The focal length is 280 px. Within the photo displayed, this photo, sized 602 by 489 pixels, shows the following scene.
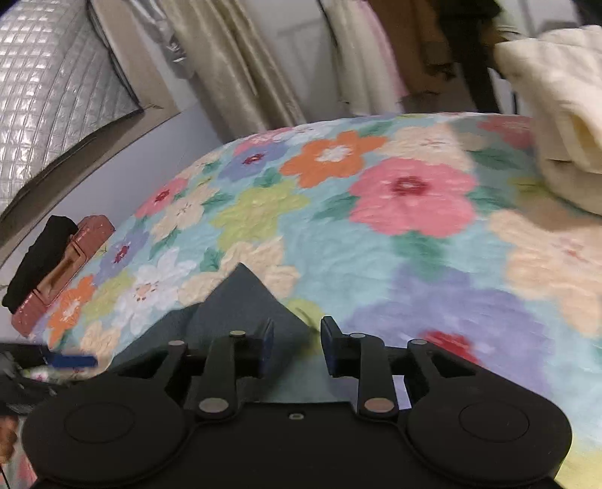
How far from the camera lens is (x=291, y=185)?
406 mm

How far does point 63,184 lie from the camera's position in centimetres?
70.4

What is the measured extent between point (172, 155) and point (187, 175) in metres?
0.52

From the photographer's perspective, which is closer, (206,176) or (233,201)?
(233,201)

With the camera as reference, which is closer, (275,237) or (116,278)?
(275,237)

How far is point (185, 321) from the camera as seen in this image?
0.817 feet

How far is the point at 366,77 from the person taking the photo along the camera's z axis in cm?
61.9

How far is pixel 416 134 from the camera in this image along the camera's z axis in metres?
0.39

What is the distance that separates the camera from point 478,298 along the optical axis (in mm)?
171

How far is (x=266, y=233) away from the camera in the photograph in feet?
1.10

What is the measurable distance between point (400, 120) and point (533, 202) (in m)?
0.32

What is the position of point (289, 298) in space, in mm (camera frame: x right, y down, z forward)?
(-6, 33, 243)

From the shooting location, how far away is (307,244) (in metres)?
0.29

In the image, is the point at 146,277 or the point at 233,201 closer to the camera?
the point at 146,277

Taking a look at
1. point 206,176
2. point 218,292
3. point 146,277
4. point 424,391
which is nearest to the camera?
point 424,391

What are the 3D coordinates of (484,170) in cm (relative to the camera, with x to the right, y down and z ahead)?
(22.5, -10.7, 26.7)

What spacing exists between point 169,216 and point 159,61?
3.098 feet

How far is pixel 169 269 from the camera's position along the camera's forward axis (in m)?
0.36

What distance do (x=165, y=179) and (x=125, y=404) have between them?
118.3 centimetres

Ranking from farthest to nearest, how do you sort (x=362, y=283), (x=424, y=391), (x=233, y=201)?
(x=233, y=201) → (x=362, y=283) → (x=424, y=391)

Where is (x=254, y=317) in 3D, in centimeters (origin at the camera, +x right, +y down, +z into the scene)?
(-3.3, 4.6, 22.4)

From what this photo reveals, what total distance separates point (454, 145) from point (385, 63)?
17.13 inches

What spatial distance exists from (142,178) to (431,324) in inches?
44.21
